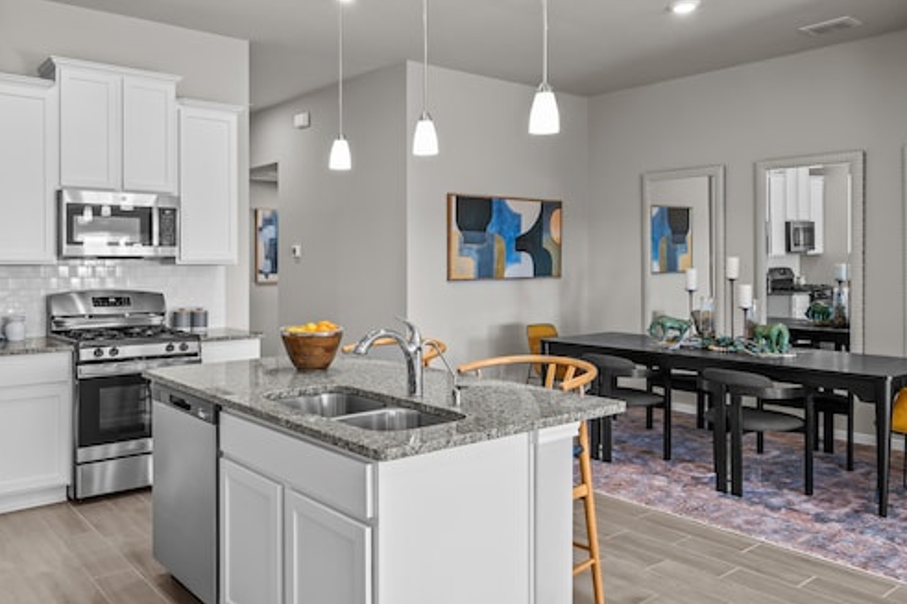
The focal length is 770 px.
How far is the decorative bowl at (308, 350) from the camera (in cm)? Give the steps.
Opposite edges: (281, 335), (342, 335)
True size ≈ 24.2 cm
Size in pixels = 342 - 281 = 61 px
Distance = focal length × true size / size in pixels = 770 × 24.2 / 61 = 305.5 cm
